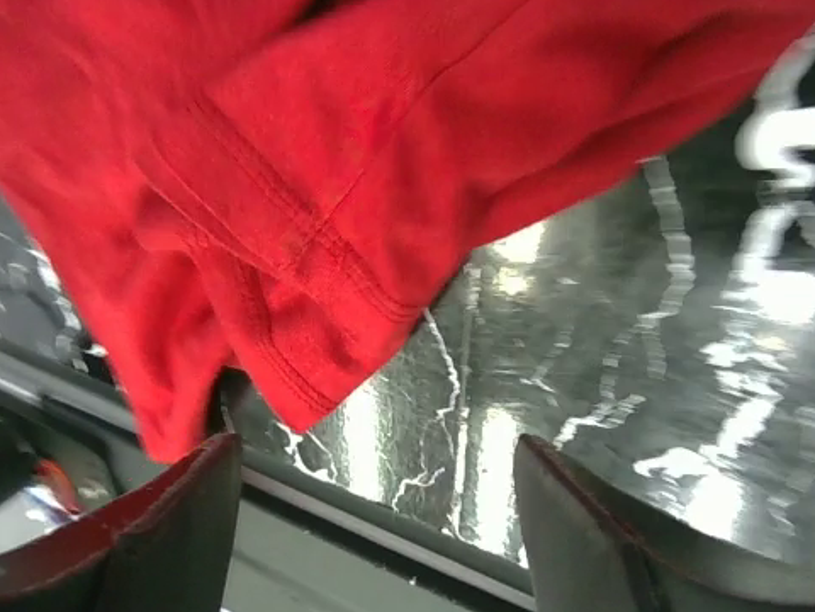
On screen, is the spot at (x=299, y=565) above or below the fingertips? below
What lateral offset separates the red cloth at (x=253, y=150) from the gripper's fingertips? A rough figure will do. left 0.03 m
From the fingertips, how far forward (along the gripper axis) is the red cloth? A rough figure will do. 0.09 m
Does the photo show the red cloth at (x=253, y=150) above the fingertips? yes
